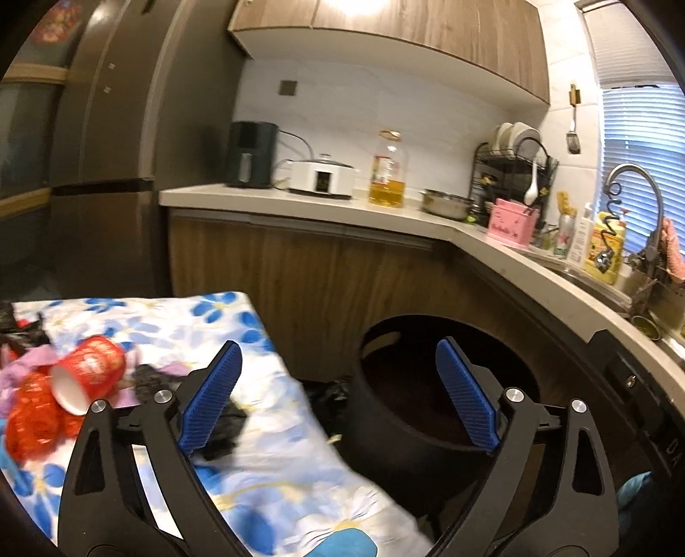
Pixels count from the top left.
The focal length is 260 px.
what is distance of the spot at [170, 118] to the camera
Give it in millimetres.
About 625 millimetres
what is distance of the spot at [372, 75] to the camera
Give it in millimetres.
About 1054 millimetres
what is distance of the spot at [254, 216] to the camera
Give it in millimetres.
About 764 millimetres
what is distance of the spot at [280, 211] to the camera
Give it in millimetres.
About 743 millimetres
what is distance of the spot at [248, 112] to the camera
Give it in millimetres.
About 1110 millimetres
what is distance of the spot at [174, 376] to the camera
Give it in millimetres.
About 181 millimetres
